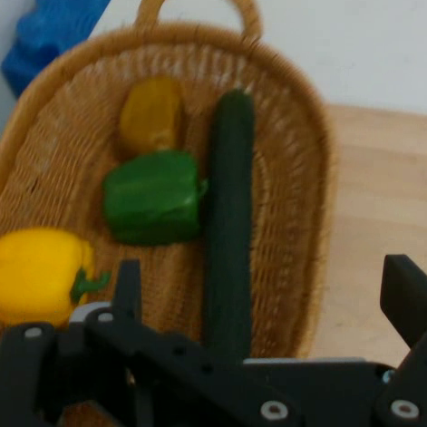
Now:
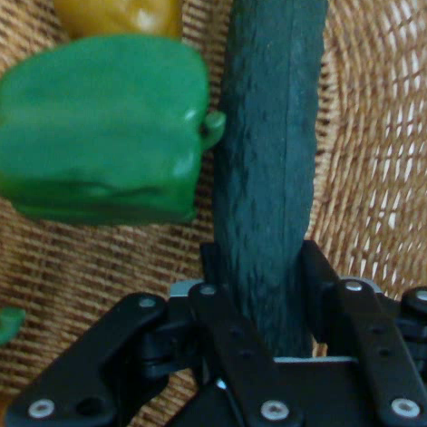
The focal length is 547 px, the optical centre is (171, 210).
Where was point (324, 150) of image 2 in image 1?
[263, 204]
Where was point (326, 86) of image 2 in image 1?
[262, 173]
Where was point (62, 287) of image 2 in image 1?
hidden
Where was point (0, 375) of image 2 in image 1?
hidden
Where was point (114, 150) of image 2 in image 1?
[155, 197]
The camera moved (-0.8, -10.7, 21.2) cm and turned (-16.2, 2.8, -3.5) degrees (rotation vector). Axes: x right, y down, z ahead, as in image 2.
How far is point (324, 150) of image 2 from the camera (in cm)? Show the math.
Match in image 1: (263, 204)
Lens distortion: small
With the camera's turn undone = (263, 204) rotated by (16.2, -2.8, 3.5) degrees = (244, 50)
Shift in y = 50 - 150 = -100 px
Pixels from centre = 50 - 210 = -160 px
Depth = (focal length × move down - pixels from centre × move ahead) / shift = (547 × (-10.7) - (-160) × 21.2) / (-100) = (-5852.9 - (-3392)) / (-100) = -2460.9 / (-100) = 24.6 cm
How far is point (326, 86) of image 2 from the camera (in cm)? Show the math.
Match in image 1: (262, 173)
Lens distortion: small
With the camera's turn undone = (262, 173) rotated by (16.2, -2.8, 3.5) degrees = (246, 16)
Shift in x = 246 - 326 = -80 px
Pixels from centre = 246 - 171 = 75 px
Depth = (focal length × move right - pixels from centre × move ahead) / shift = (547 × (-0.8) - 75 × 21.2) / (-80) = (-437.6 - 1590) / (-80) = -2027.6 / (-80) = 25.3 cm
